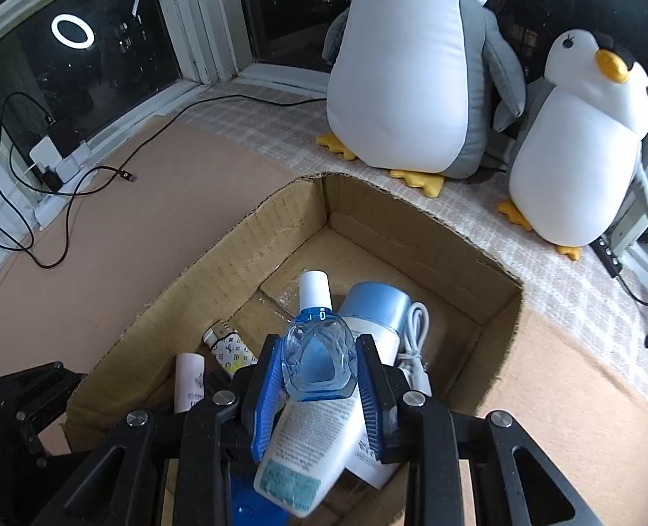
What's the depth of pixel (88, 126) in this frame (centimetres)?
Around 36.6 centimeters
What's the depth of pixel (221, 210) in this frame (centimetres)?
Around 27.8 centimeters
What's the depth of pixel (426, 239) in this frame (centimetres)?
Around 18.5 centimeters
What's the depth of pixel (377, 324) in this frame (centimetres)?
Around 16.1 centimeters
What's the depth of pixel (370, 33) in this frame (centimetres)?
Around 19.1 centimeters
